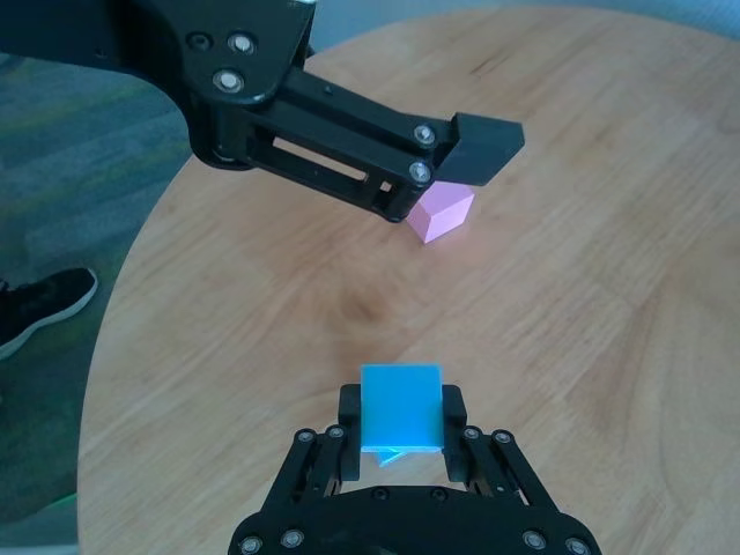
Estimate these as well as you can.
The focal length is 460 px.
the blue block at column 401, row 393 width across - 2.8 centimeters
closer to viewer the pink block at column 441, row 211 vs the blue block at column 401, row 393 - the blue block
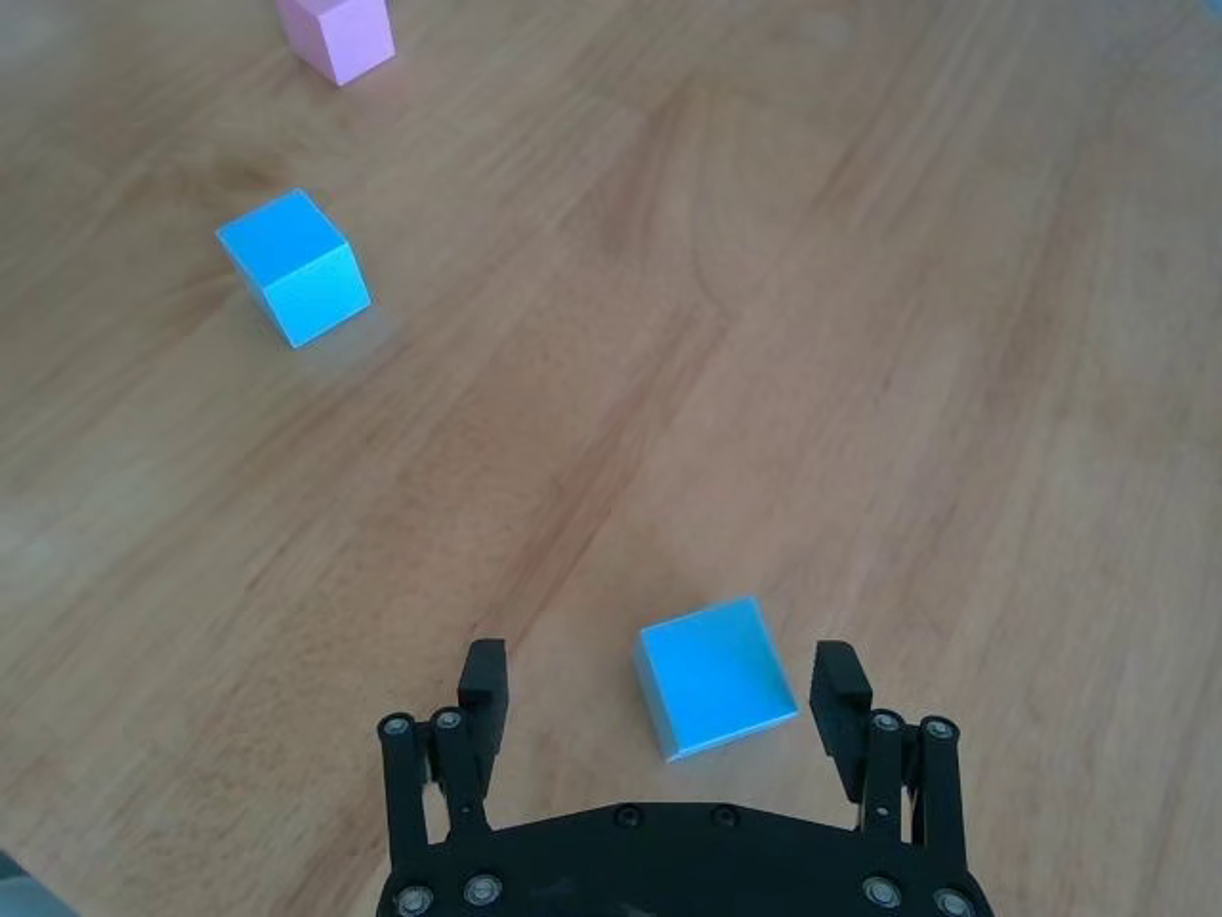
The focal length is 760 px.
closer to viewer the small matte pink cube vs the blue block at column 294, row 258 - the blue block
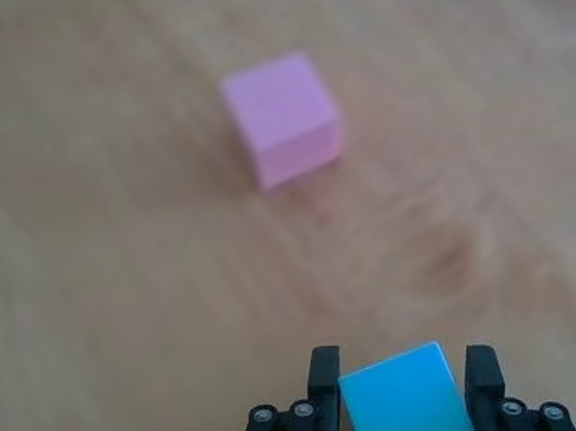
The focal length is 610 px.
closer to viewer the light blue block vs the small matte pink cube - the light blue block
